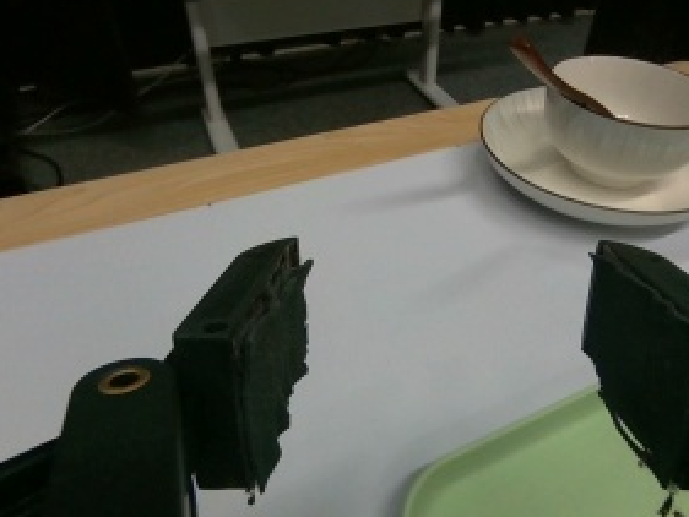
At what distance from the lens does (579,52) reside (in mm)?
2221

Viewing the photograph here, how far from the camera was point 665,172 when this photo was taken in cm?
33.1

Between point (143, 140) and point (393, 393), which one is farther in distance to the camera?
point (143, 140)

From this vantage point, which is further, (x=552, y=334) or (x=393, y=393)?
(x=552, y=334)

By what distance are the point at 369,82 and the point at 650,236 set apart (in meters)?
1.832

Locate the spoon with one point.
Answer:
(545,69)

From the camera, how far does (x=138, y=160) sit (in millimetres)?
1665

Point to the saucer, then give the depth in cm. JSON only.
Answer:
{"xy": [528, 162], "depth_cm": 39.6}

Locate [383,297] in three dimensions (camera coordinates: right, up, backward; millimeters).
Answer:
(23, -23, -307)

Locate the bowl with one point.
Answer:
[636,109]

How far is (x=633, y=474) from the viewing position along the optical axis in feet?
0.709

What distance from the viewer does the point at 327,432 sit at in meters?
0.244

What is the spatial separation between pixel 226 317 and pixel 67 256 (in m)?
0.308

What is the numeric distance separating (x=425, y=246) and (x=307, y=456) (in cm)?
15.6

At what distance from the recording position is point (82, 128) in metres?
1.817

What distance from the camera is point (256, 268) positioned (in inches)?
3.64

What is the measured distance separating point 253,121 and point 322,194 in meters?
1.530

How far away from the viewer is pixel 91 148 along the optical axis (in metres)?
1.721

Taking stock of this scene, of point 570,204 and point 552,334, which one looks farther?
point 570,204

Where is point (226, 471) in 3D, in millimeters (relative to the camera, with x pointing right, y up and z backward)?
(-17, -31, -78)
